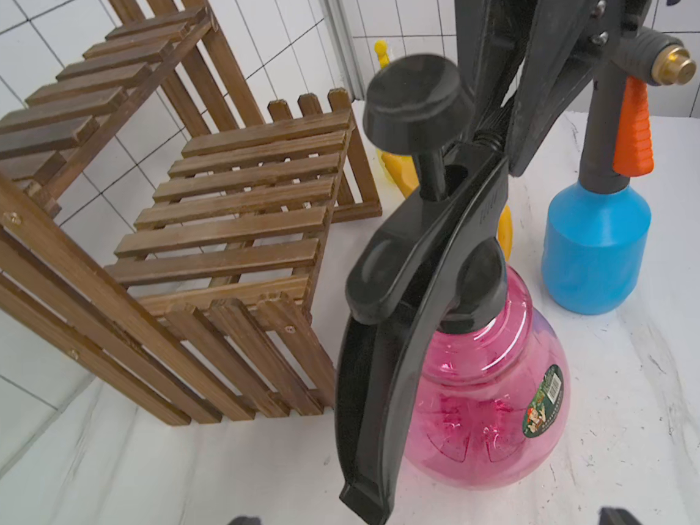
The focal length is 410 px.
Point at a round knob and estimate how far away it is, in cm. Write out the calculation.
Pixel: (419, 105)
Edge pixels: (365, 104), (472, 104)
Apparent size = 472 - 365 = 107 px
Actual size ~ 2.9 cm
Depth = focal length * actual size / apparent size = 410 * 2.9 / 107 = 11.1 cm
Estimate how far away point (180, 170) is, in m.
0.416
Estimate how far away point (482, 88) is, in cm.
16.1
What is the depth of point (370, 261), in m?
0.127
